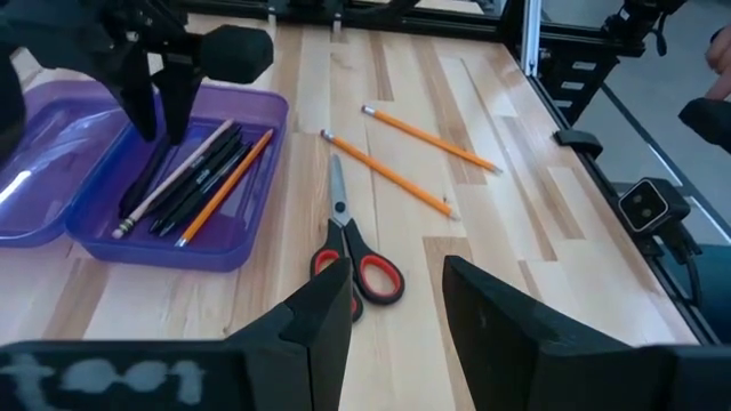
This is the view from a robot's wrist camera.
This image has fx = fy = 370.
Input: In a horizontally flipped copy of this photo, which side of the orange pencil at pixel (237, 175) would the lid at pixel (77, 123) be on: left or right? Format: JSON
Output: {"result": "right"}
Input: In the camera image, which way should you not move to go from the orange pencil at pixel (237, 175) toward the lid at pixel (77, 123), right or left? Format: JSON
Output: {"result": "right"}
